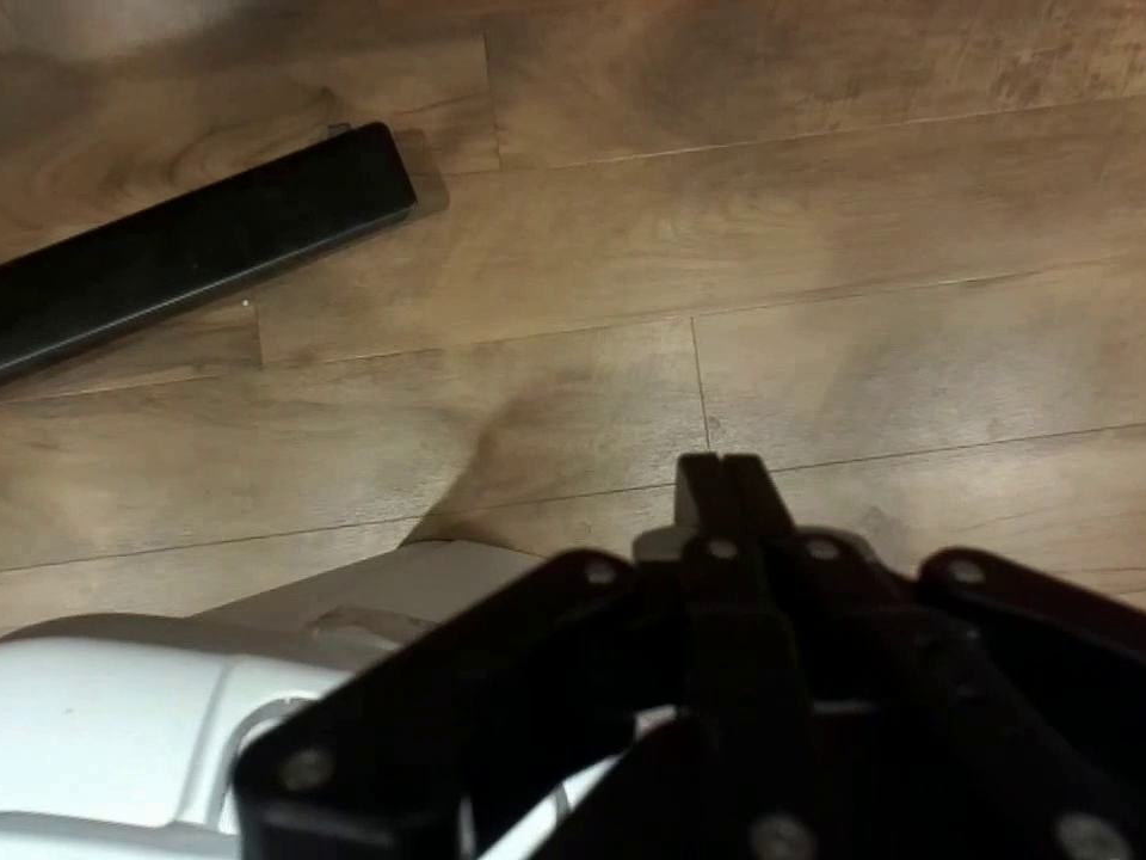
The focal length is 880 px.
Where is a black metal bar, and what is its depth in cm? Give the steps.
Pixel: (197, 246)
Edges: (72, 236), (113, 336)
Apparent size = sqrt((113 - 72)^2 + (336 - 236)^2) = 108 px
Real size: about 8.6 cm
Depth = focal length * real size / apparent size = 880 * 8.6 / 108 = 70.1 cm
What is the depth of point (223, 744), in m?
0.23
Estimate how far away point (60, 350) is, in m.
0.73
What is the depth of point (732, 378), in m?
0.82
